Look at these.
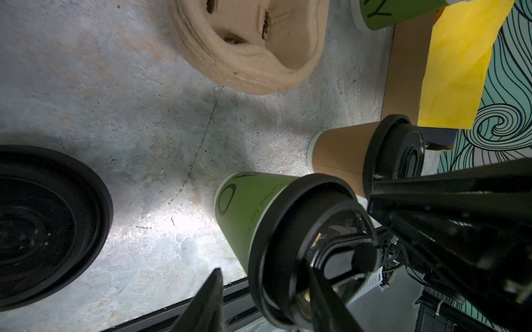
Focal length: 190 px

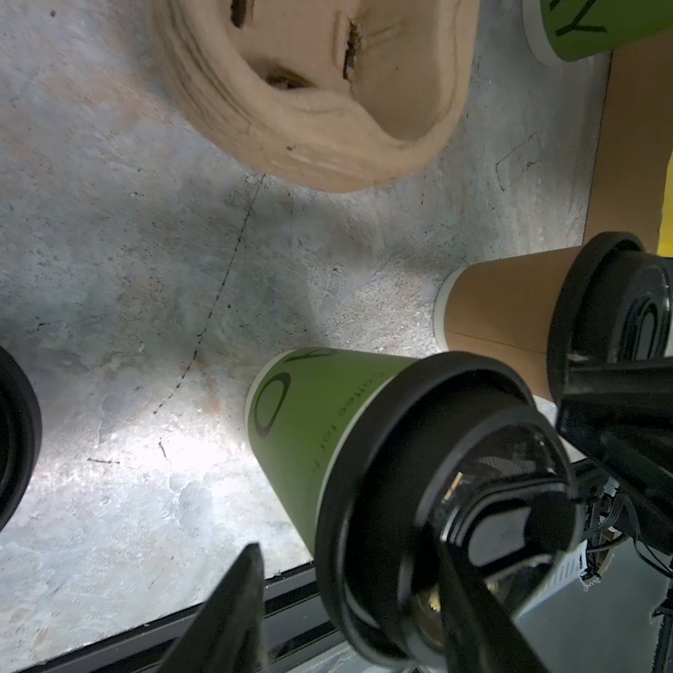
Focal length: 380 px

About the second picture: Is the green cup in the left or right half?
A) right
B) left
A
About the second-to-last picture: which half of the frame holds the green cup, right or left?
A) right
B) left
A
